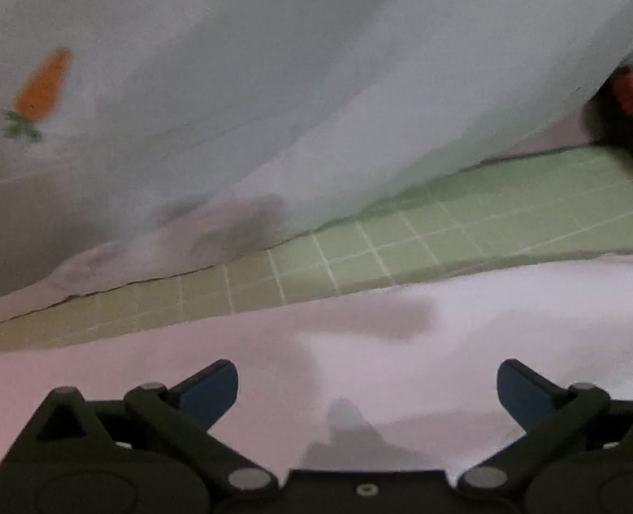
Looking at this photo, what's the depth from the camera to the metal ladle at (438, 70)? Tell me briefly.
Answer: I can't see the metal ladle here.
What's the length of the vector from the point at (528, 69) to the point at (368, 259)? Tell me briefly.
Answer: Roughly 8.9 inches.
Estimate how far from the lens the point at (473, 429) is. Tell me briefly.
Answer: Somewhere near 8.0 inches.
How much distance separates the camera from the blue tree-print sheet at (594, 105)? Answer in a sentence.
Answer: This image doesn't seem to have a blue tree-print sheet in it.
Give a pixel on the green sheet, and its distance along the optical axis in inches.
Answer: (416, 223), 13.5 inches
